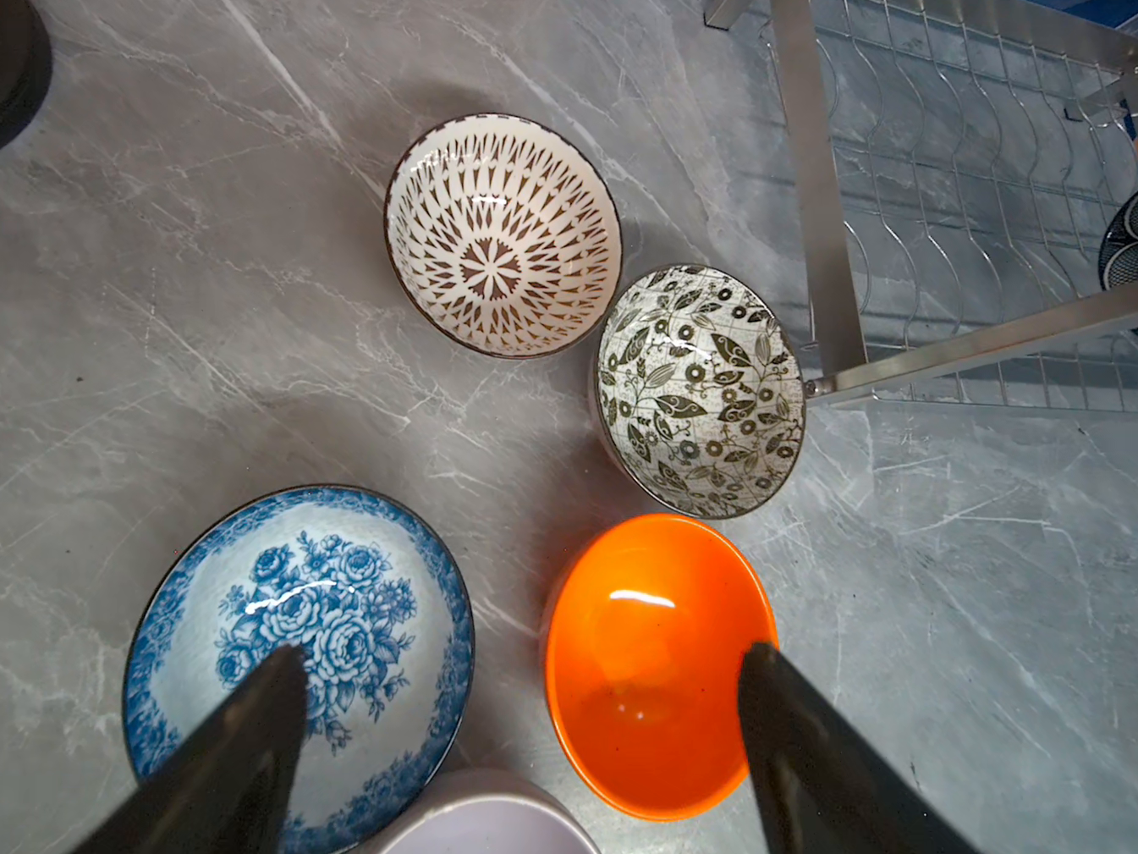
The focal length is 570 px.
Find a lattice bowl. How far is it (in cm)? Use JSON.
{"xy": [503, 217], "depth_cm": 30.7}
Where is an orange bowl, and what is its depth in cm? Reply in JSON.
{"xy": [660, 608], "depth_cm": 27.9}
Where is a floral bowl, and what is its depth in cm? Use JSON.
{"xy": [321, 569], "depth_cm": 25.1}
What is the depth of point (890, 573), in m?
0.353
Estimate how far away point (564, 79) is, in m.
0.361
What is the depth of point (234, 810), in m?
0.074
